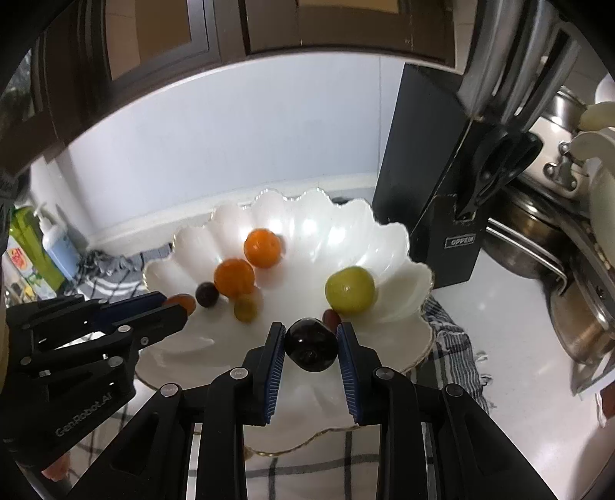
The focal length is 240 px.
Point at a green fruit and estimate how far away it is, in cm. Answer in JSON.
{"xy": [348, 290], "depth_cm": 20.8}
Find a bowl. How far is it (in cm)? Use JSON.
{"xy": [403, 246], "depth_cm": 21.8}
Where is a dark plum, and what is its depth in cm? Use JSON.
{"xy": [311, 349], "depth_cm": 10.9}
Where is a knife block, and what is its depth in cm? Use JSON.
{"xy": [427, 184], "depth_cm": 18.0}
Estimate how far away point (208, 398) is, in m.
0.062
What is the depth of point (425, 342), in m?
0.143
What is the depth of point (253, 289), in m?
0.254
